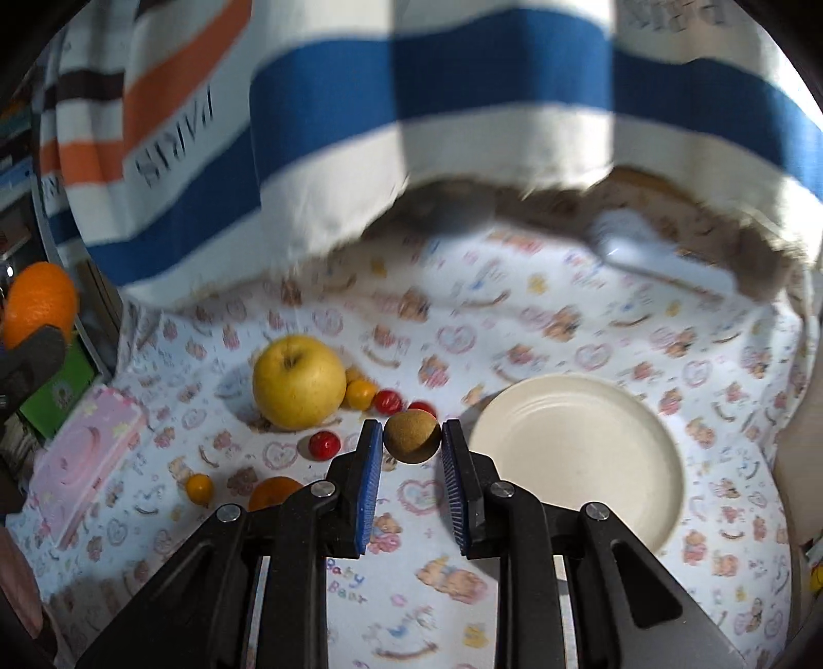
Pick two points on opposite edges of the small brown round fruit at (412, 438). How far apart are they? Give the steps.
True size ≈ 2.2 cm
Endpoints: (412, 409), (412, 463)
Apparent size = 463 - 409 = 54 px
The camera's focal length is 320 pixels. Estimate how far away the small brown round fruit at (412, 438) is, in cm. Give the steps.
Depth = focal length * true size / apparent size = 320 * 2.2 / 54 = 13.0 cm
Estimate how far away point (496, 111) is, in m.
0.134
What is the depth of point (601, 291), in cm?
21.8
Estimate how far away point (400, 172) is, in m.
0.174
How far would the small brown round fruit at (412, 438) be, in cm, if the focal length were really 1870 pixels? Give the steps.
Depth = focal length * true size / apparent size = 1870 * 2.2 / 54 = 76.2 cm
